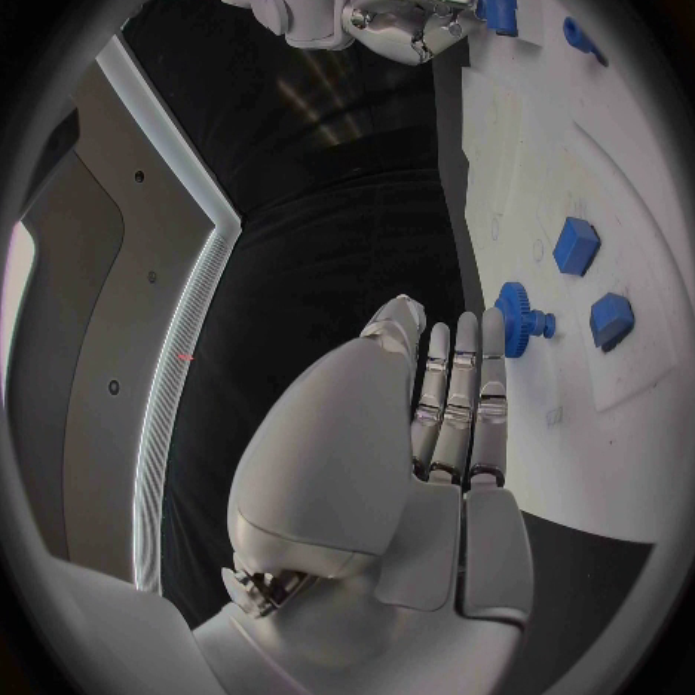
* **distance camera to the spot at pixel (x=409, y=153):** 92.9 centimetres
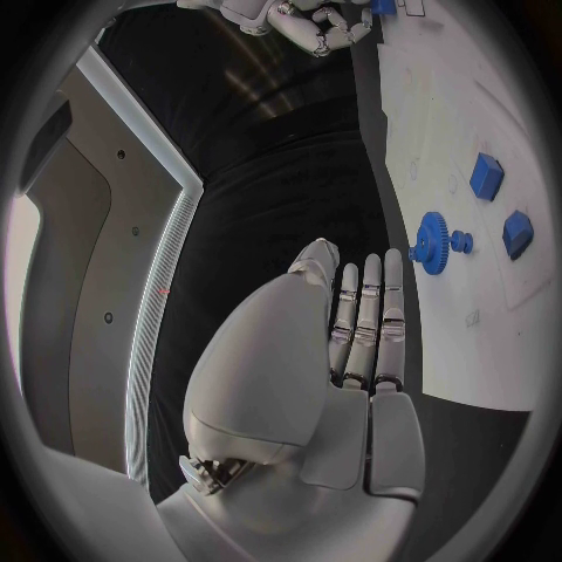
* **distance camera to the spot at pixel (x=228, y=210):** 122.0 centimetres
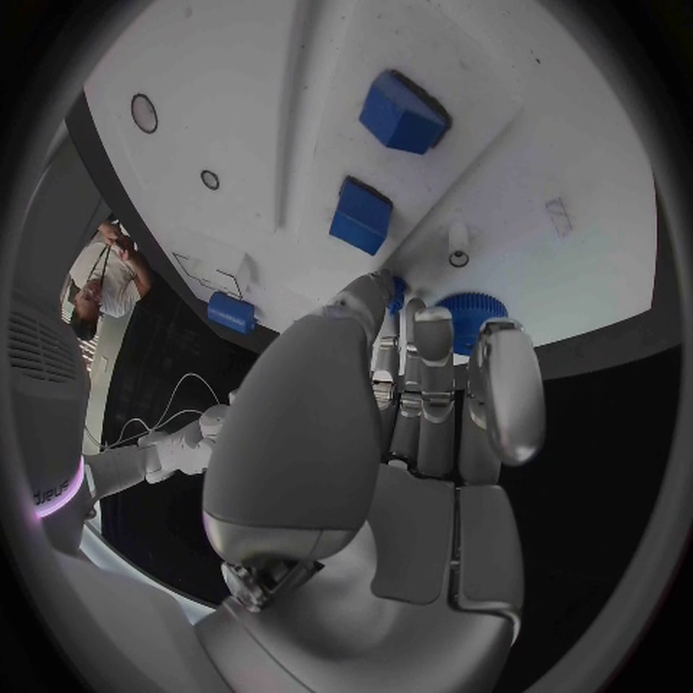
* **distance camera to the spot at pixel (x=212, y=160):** 6.5 centimetres
